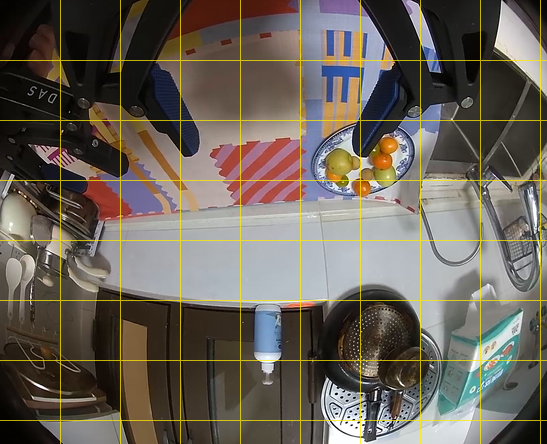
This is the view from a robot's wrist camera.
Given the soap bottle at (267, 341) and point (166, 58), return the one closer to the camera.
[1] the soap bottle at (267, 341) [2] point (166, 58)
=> [2]
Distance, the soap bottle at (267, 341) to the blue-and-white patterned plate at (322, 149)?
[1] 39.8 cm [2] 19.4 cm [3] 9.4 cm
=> [1]
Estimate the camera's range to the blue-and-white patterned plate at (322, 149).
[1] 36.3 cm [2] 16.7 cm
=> [1]
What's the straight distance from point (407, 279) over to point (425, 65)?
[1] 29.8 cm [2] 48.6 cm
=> [2]
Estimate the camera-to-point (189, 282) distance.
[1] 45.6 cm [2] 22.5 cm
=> [1]
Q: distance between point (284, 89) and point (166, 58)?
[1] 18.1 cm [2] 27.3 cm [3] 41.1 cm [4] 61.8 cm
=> [1]
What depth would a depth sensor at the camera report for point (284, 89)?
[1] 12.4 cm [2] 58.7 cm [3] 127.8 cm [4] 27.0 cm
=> [4]
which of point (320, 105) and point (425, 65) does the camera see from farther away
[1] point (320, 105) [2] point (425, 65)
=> [1]
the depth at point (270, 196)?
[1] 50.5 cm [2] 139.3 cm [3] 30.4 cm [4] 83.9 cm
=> [1]
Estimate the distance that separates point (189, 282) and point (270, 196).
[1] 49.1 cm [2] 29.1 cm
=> [2]
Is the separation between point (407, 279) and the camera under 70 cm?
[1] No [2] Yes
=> [2]
